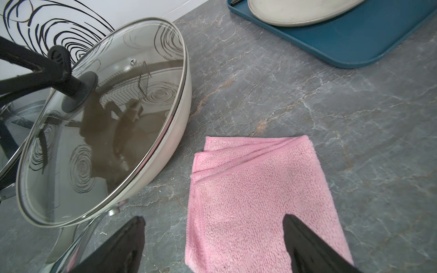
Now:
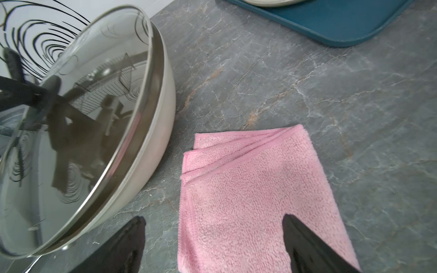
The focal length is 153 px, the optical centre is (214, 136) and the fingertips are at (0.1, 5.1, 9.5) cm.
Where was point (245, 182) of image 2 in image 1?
[252, 184]
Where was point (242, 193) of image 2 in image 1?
[249, 194]
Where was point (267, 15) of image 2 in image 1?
[279, 33]
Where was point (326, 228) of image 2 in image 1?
[326, 230]
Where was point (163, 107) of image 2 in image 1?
[182, 111]
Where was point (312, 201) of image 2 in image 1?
[314, 206]
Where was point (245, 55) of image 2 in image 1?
[256, 68]
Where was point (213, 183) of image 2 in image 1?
[222, 183]
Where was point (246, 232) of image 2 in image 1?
[252, 230]
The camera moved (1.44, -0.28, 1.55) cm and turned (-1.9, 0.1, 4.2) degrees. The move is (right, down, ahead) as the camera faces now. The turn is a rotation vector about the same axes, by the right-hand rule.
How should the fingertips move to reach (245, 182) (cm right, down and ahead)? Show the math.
Same point in image 1: (252, 184)
Lens distortion: small
With the camera's turn undone = (252, 184) rotated by (1.9, -0.1, -4.2) degrees = (255, 176)
Disparity in x = 255 - 245 = 10 px
Pixels from centre = 255 - 214 = 41 px
Depth = (focal length * move right - pixels from centre * move ahead) / disparity = (153 * 1.44 - 41 * 1.55) / 10 = (220.32 - 63.55) / 10 = 156.77 / 10 = 15.7 cm
Right of the camera: about 3.2 cm
Down from the camera: about 4.4 cm
From the fingertips = (right, down, depth) - fingertips = (3.2, 4.4, 15.7) - (0.1, 5.1, 9.5) = (3.1, -0.7, 6.2) cm
Would the fingertips close on that exact spot? no
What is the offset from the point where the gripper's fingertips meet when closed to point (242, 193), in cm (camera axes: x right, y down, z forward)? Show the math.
Same point in image 1: (249, 194)
Lens distortion: small
With the camera's turn undone = (249, 194) rotated by (1.9, -0.1, -4.2) degrees = (252, 186)
Disparity in x = 252 - 242 = 10 px
Pixels from centre = 252 - 214 = 38 px
Depth = (focal length * move right - pixels from centre * move ahead) / disparity = (153 * 1.44 - 38 * 1.55) / 10 = (220.32 - 58.9) / 10 = 161.42 / 10 = 16.1 cm
Right of the camera: about 3.0 cm
Down from the camera: about 5.6 cm
From the fingertips = (right, down, depth) - fingertips = (3.0, 5.6, 16.1) - (0.1, 5.1, 9.5) = (2.9, 0.5, 6.6) cm
Would the fingertips close on that exact spot? no
